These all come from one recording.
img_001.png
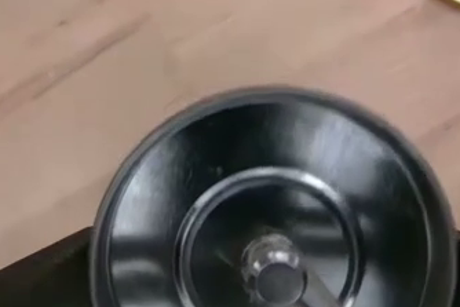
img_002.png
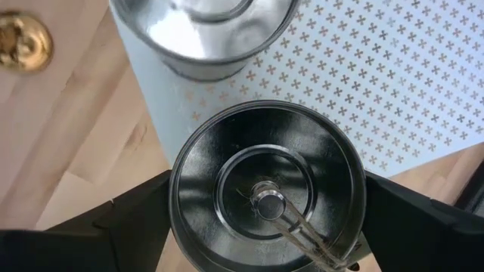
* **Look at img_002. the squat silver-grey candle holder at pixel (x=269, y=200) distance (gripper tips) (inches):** 0.9
